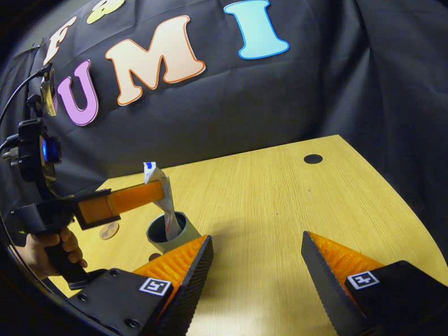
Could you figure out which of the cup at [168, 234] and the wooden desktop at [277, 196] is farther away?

My answer is the wooden desktop.

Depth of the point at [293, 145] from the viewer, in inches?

It's 23.6 in away.

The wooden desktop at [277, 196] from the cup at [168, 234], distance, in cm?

24.9 cm

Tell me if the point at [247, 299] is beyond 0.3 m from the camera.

nope

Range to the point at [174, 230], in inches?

About 10.6 in from the camera.

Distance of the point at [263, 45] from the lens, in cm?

Roughly 45.8 cm.

